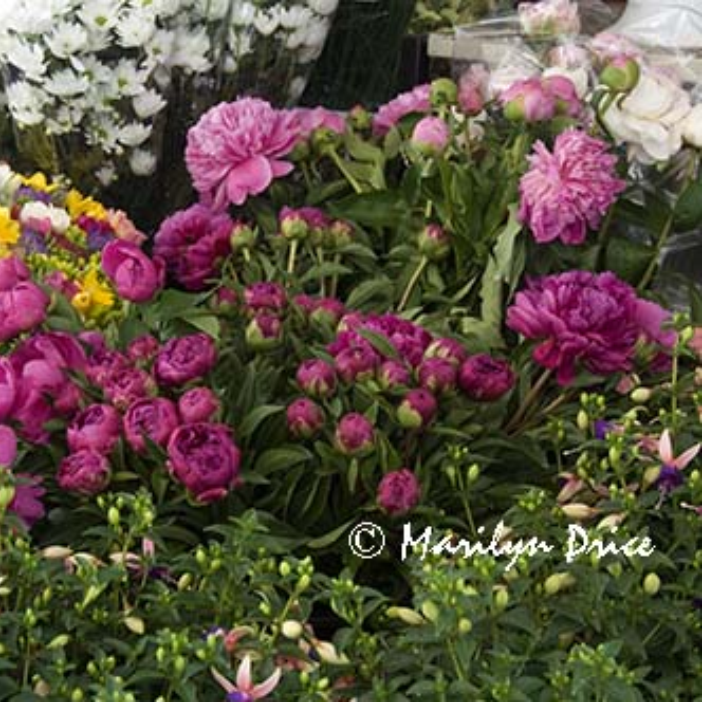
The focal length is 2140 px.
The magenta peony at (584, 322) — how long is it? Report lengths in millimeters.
133

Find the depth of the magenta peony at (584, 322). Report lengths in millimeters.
1698

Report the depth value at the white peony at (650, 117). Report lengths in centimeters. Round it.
193

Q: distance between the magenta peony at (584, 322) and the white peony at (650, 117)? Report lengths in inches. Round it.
12

